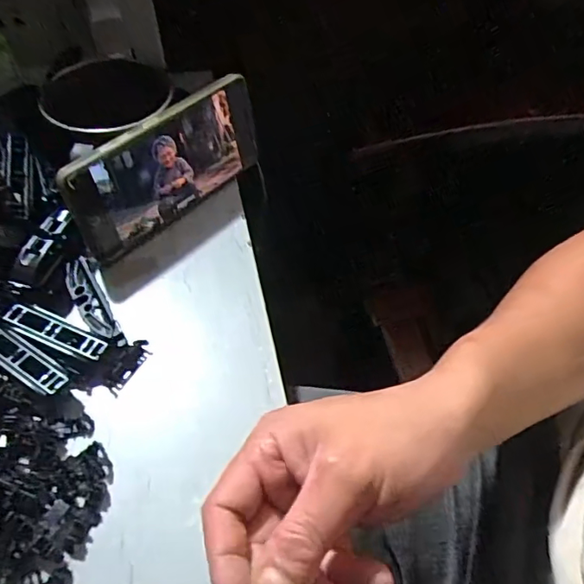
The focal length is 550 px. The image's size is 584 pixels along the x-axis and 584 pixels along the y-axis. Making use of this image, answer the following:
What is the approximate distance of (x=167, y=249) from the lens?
40.9 cm

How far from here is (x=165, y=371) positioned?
347 millimetres

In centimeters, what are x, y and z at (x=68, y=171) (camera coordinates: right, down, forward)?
(-14.1, -7.6, 34.7)

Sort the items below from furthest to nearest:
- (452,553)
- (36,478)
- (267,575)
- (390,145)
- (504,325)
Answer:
(390,145)
(452,553)
(504,325)
(36,478)
(267,575)

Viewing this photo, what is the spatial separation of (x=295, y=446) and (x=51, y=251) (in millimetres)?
217

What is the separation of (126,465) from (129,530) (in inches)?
1.40

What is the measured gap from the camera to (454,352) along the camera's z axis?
309 mm

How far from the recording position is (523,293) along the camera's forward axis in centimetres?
37.4

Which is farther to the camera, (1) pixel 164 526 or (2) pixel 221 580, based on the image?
(1) pixel 164 526

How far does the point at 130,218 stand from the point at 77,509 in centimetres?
19.6

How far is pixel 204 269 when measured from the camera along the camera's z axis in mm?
397

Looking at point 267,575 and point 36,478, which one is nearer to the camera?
point 267,575

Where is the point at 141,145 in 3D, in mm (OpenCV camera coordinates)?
(-103, -100, 376)

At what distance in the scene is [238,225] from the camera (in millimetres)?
421

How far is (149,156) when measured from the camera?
0.385m

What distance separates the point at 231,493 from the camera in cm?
25.1

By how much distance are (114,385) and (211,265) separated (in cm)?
11.1

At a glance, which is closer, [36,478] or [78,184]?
[36,478]

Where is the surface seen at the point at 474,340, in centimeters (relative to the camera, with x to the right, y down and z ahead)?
(10.4, 2.8, 31.4)

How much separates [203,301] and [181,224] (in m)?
0.075

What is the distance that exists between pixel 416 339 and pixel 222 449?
409 mm

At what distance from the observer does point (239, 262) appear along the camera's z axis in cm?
40.1

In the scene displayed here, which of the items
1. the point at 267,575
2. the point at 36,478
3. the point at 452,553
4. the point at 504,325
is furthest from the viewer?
the point at 452,553
